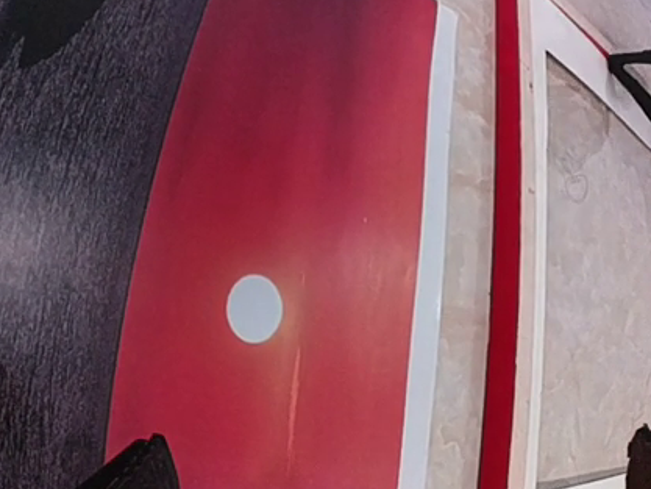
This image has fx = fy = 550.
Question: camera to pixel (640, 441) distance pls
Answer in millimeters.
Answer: 87

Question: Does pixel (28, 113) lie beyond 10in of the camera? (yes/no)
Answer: No.

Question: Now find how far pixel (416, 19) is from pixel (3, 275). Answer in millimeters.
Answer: 248

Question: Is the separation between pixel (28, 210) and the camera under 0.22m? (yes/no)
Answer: Yes.

